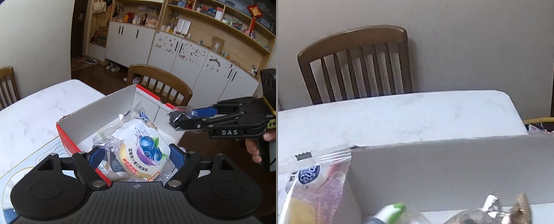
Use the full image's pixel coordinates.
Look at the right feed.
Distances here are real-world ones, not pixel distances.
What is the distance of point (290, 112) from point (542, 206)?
2.079 ft

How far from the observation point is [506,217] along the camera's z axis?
0.29m

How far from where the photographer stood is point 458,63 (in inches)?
53.05

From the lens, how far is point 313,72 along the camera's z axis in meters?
1.32

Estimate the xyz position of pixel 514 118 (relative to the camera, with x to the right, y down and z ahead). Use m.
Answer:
(0.180, 0.010, 0.575)

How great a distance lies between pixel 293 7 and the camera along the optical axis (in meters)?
1.27

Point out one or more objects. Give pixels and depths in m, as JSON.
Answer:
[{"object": "box", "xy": [457, 166], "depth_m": 0.368}, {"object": "yellow-rimmed bin", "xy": [548, 123], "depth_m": 1.366}]

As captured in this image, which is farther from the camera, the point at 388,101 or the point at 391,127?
the point at 388,101

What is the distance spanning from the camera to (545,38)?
4.112 ft

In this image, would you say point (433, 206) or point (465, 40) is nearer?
point (433, 206)

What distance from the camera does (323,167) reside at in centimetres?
18.9

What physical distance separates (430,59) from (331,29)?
0.45m

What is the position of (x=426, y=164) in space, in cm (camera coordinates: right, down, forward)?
(1.2, 6.2, 37.3)

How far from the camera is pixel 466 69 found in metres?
1.36

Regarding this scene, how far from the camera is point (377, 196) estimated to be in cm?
40.1

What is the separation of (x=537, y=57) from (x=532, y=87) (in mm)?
150

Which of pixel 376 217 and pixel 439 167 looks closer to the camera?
pixel 376 217

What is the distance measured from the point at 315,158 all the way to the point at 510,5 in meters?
1.19
